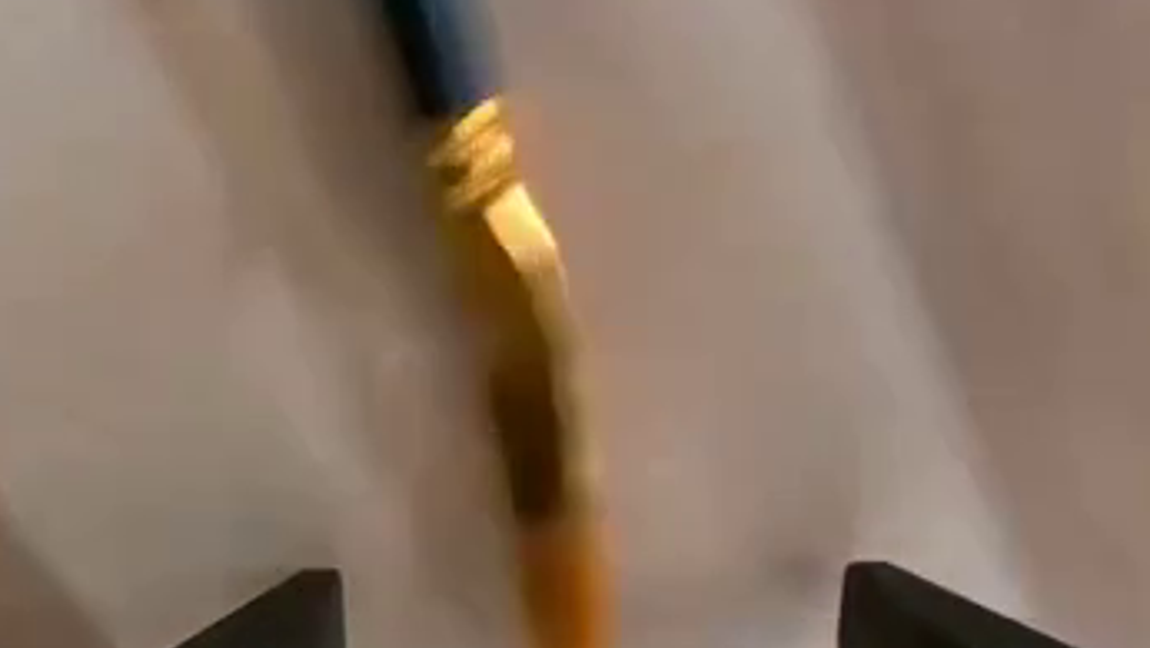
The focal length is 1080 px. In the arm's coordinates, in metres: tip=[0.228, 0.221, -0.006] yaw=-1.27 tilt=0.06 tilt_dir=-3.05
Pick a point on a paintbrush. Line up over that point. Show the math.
Paintbrush: pixel (496, 320)
Spot straight below the gripper: (612, 599)
Offset right in the image ≈ -0.012 m
Offset up in the image ≈ 0.031 m
Image right, in the arm's axes = (cos(yaw), sin(yaw)) = (cos(-1.27), sin(-1.27)) = (0.296, -0.955)
Image up, in the arm's axes = (-sin(yaw), cos(yaw)) = (0.955, 0.296)
Move = offset right × image right + offset up × image up = -0.012 × (0.296, -0.955) + 0.031 × (0.955, 0.296) = (0.026, 0.021) m
Goal = tip + move = (0.228, 0.221) + (0.026, 0.021) = (0.254, 0.242) m
Length of the move = √(0.026² + 0.021²) = 0.033 m
Lined up before moving (within 0.02 m)? 0.033 ≥ 0.02, so no
